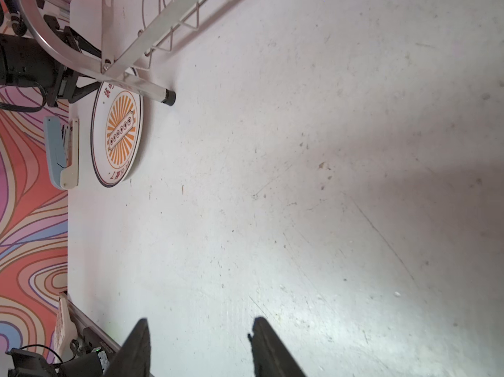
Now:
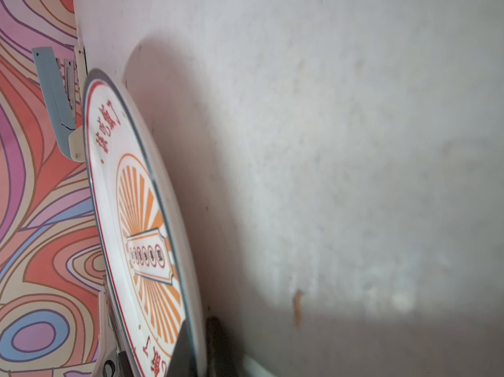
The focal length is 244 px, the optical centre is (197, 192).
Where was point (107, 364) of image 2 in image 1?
[72, 342]
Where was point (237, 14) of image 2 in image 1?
[170, 130]
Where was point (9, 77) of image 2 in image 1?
[9, 130]
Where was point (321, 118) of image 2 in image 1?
[184, 150]
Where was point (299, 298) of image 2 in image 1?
[182, 186]
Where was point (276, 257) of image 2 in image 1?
[178, 180]
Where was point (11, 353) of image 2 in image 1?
out of view
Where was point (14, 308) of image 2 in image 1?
out of view
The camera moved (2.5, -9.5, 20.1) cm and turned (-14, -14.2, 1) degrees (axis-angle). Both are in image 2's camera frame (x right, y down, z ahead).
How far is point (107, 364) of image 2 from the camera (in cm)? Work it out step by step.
Match in image 1: (72, 342)
Lens distortion: small, but non-square pixels can throw off triangulation
Depth by eye ≈ 37.4 cm
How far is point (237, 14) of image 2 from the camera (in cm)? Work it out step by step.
Match in image 1: (170, 130)
Lens distortion: small, but non-square pixels can throw off triangulation
Depth by eye ≈ 6.0 cm
